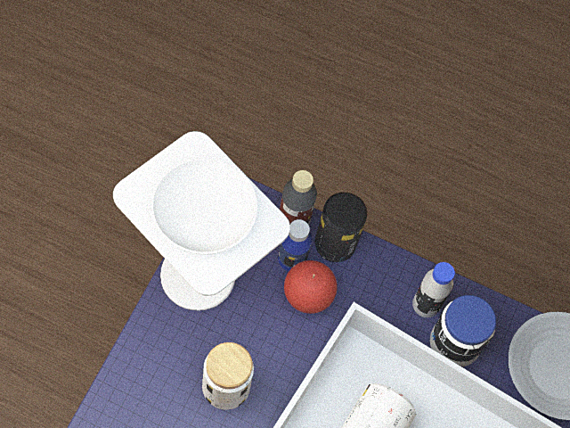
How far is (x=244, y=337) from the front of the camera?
1778 mm

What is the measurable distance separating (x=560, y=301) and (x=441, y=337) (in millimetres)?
1015

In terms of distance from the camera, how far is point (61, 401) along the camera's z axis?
2470 millimetres

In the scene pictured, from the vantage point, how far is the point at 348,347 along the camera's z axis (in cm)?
178.3

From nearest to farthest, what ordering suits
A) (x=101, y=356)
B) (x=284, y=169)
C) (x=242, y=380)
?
(x=242, y=380) → (x=101, y=356) → (x=284, y=169)

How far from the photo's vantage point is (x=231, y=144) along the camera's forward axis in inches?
108.84

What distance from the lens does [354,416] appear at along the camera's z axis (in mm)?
1669

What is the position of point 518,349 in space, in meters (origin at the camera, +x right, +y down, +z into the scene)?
(0.355, 0.205, 1.793)

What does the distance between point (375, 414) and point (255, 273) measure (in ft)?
1.00

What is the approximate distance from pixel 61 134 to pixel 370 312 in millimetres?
1237

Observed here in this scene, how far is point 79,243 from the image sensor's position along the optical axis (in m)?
2.62

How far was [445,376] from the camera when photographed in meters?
1.75

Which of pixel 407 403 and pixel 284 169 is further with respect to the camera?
pixel 284 169

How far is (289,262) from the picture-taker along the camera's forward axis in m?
1.80

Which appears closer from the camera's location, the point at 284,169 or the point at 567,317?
the point at 567,317

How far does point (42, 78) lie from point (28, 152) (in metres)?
0.20

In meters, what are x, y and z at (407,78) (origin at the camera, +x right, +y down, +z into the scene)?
(0.299, -0.329, 2.884)
